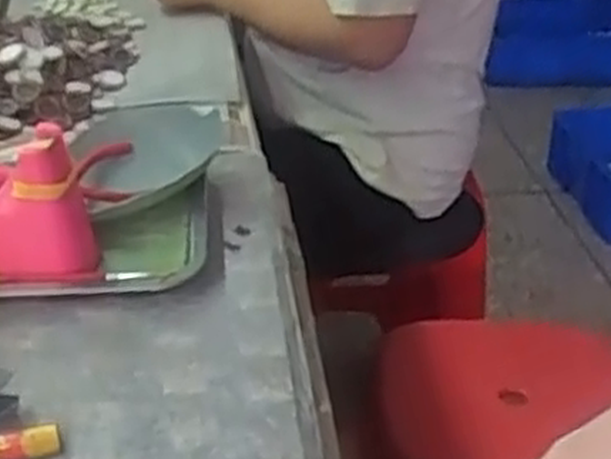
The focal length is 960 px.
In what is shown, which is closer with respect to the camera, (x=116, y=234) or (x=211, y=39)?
(x=116, y=234)

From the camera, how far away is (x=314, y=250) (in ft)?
3.810

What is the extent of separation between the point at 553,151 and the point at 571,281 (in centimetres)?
43.8

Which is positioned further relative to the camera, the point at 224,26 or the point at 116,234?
the point at 224,26

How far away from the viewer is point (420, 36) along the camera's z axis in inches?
42.72

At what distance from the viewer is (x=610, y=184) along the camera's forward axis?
216.9 cm

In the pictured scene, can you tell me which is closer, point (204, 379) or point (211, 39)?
point (204, 379)

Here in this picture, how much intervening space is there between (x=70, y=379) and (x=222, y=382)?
0.093 meters

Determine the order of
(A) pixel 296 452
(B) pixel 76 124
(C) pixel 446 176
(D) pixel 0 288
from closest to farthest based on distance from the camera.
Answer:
(A) pixel 296 452 → (D) pixel 0 288 → (B) pixel 76 124 → (C) pixel 446 176

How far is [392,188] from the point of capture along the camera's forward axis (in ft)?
3.727

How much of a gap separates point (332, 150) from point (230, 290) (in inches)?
20.46

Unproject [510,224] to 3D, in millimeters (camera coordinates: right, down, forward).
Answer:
(412, -7, 2080)

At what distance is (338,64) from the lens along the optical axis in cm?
111.9

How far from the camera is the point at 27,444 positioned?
505mm

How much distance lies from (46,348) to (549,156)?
1833 mm

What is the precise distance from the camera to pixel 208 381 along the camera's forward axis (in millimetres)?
563

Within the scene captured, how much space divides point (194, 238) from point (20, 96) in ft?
1.024

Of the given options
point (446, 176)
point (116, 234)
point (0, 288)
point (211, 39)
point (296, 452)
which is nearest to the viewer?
point (296, 452)

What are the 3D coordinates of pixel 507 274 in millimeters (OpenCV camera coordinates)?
(385, 91, 1962)

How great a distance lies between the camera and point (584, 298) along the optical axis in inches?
74.80

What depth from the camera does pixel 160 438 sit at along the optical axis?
20.52 inches

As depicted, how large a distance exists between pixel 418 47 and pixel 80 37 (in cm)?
36.6

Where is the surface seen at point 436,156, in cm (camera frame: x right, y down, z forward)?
(14.7, -8.3, 116.3)
